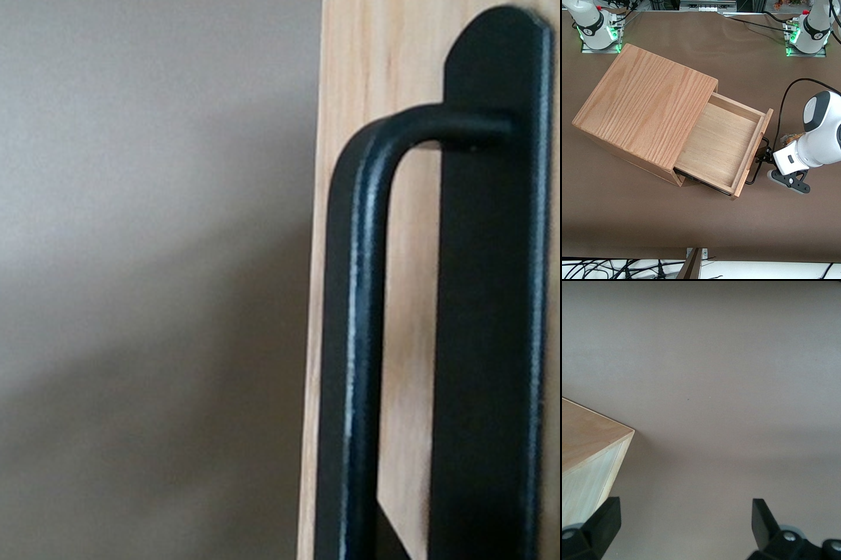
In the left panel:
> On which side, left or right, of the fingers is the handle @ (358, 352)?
Right
